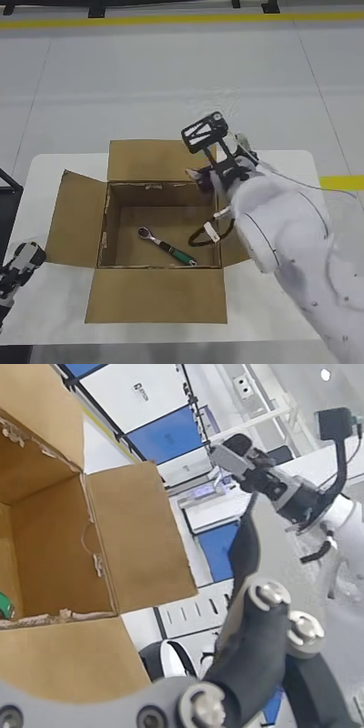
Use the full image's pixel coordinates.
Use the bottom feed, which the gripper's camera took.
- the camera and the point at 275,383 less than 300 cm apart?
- No
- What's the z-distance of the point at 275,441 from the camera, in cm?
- 658.6 cm
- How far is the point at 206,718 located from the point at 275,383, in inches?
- 285.5 in
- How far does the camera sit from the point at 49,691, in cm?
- 28.8 cm
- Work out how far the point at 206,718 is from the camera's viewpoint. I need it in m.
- 0.066 m
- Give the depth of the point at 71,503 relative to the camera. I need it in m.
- 0.521 m
